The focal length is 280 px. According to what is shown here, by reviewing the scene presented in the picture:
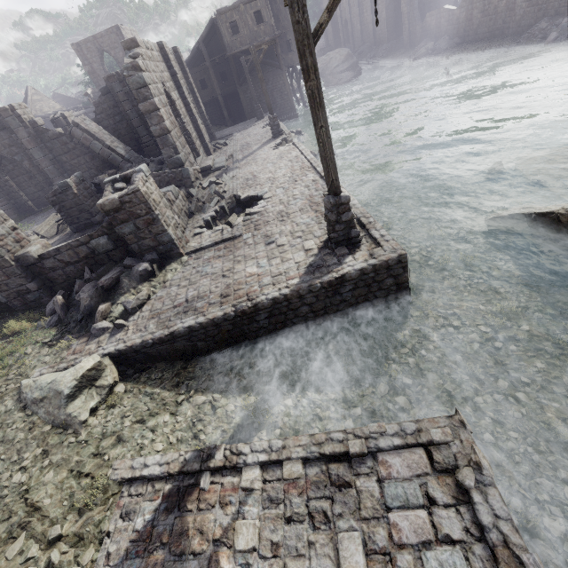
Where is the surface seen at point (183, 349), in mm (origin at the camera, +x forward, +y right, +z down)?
(6703, -2378, 1540)

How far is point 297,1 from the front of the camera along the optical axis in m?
4.47

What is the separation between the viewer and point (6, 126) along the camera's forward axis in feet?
58.9

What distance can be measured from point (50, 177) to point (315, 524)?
25.4 m

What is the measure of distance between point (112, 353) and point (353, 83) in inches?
1764

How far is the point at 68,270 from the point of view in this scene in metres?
9.26

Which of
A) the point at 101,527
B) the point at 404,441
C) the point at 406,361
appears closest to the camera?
the point at 404,441

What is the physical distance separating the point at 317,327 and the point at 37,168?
939 inches

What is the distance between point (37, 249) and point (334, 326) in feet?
30.9

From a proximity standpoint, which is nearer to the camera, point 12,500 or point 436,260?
point 12,500

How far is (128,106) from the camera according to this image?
22062 millimetres

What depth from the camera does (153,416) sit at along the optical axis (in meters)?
5.72

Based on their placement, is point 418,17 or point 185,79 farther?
point 418,17

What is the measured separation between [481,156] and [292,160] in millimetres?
8574

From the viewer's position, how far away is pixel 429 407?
523 centimetres

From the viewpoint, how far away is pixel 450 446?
375 centimetres

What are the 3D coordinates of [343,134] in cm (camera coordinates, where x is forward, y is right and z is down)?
(2161, 456, -1138)

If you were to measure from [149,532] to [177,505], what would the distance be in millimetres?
473

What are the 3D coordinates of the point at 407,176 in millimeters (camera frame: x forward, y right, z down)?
(13203, 5756, -5013)

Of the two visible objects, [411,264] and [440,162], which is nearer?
[411,264]

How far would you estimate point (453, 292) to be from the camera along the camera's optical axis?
284 inches

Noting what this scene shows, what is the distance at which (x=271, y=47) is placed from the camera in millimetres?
28562

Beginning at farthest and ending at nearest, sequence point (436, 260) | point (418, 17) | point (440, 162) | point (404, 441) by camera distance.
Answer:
point (418, 17), point (440, 162), point (436, 260), point (404, 441)
